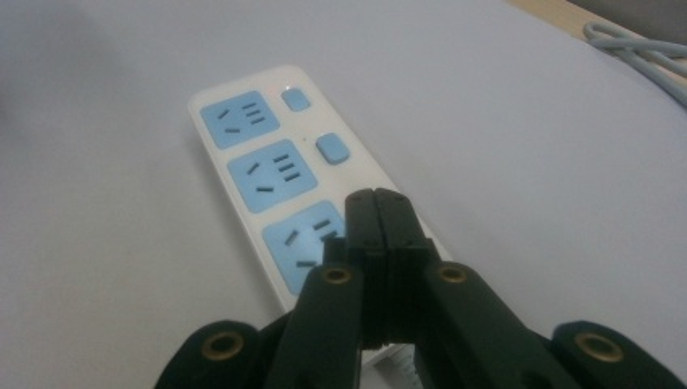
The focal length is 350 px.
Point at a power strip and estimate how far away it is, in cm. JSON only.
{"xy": [292, 159], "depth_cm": 17.4}
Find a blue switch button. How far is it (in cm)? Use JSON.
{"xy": [332, 148], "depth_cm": 17.7}
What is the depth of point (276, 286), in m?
0.140
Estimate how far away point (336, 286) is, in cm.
7.0
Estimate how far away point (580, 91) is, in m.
0.256
